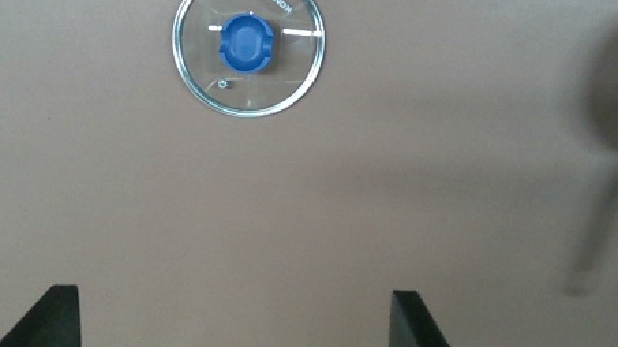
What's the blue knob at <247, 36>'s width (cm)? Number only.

5.2

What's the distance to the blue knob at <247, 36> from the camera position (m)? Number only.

0.539

